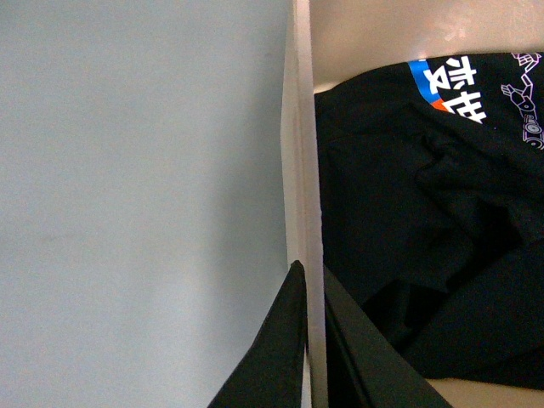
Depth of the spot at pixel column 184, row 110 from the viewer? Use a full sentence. The distance from the camera to the spot at pixel column 184, row 110 is 0.385 metres.
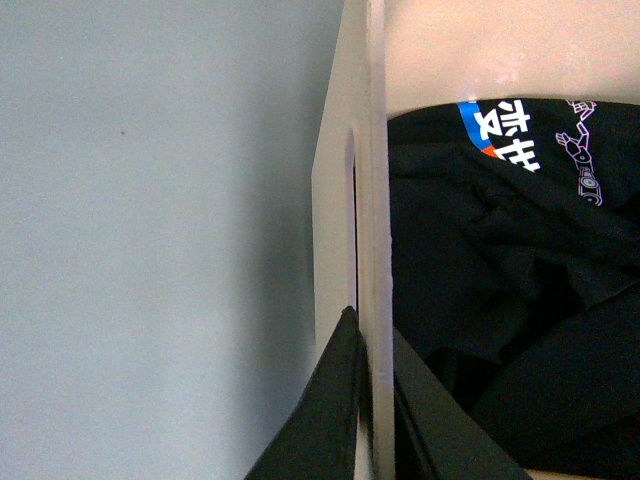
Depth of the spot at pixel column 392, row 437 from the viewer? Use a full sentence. The distance from the camera to the spot at pixel column 392, row 437 is 0.070 metres.
